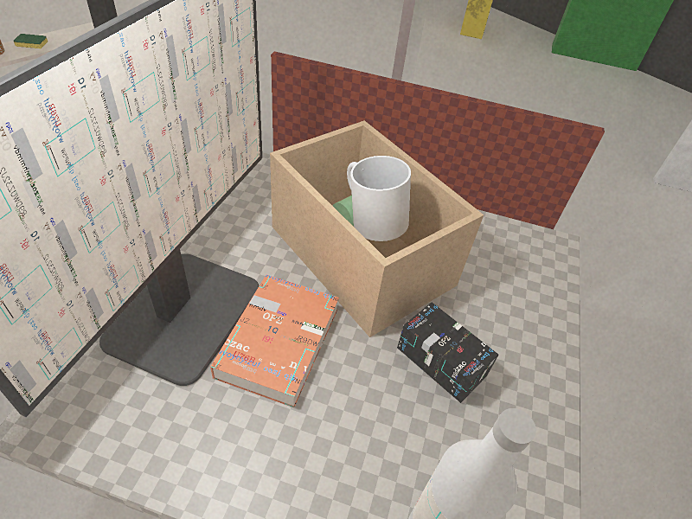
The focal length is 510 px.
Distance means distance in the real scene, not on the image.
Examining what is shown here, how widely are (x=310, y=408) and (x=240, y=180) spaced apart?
14.90 inches

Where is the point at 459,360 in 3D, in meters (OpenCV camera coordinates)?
(0.162, 0.144, 0.730)

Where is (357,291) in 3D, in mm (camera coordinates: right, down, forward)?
(18, 50, 790)

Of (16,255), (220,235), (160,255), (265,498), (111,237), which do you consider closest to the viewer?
(16,255)

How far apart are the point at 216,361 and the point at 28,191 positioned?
36.0 cm

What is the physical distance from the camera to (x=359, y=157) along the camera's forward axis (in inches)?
38.55

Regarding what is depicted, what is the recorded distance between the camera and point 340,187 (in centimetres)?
100.2

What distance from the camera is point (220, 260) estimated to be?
90.3 cm

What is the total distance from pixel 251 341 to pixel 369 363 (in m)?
0.184

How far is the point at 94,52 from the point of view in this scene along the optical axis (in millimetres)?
468

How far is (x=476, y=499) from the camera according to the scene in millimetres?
462

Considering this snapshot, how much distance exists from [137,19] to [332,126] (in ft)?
2.711

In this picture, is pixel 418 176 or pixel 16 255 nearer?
pixel 16 255

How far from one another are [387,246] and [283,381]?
1.155ft

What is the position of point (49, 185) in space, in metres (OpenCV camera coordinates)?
(-0.273, -0.068, 0.470)

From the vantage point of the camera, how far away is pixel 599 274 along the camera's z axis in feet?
7.142

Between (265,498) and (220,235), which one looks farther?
(220,235)

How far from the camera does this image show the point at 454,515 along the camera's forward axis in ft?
1.594

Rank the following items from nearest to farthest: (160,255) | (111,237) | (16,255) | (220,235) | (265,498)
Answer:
(16,255)
(111,237)
(265,498)
(160,255)
(220,235)

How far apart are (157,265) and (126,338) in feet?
0.516

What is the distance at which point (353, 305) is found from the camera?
822 mm

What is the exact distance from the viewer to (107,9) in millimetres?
2010

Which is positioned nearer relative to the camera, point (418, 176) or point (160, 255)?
point (160, 255)
